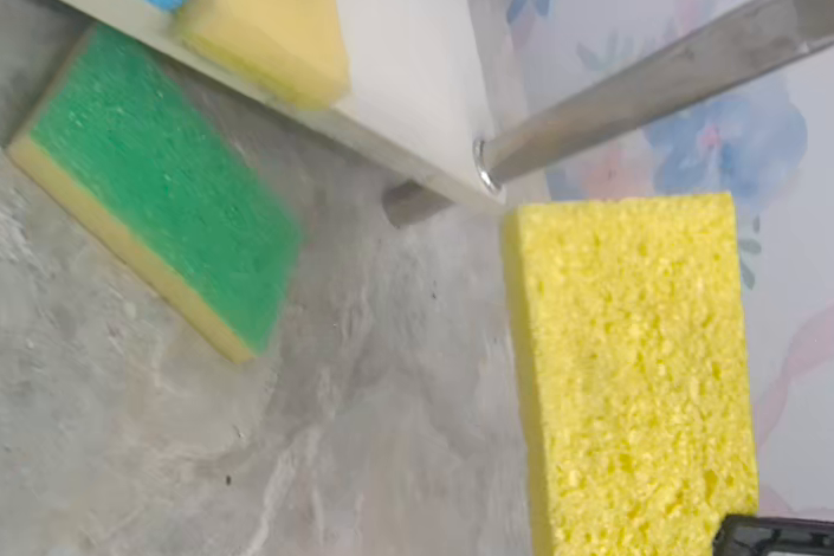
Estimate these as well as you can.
[request] From the camera's view, the space between the pale yellow sponge at <263, 10> and the green sponge at <114, 143> lies on which side of the green sponge at <114, 143>, right or left?
[reply] Right
[request] Which direction, left or right in the image, do you nudge the green sponge at <114, 143> to move it farther from the bright yellow sponge at <618, 271>?
[reply] Left
[request] Suppose the bright yellow sponge at <618, 271> is pushed on its right side, camera view. Does it slide toward the pale yellow sponge at <263, 10>?
[reply] Yes
